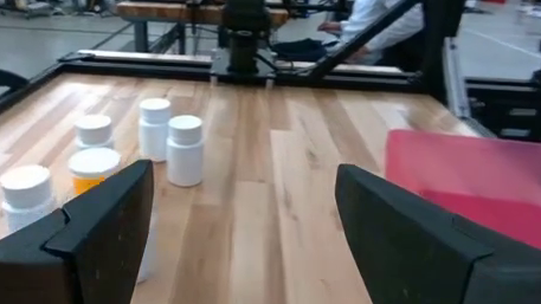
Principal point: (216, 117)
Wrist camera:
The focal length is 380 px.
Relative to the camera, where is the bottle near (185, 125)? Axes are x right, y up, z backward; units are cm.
[-3.2, -1.0, -40.8]
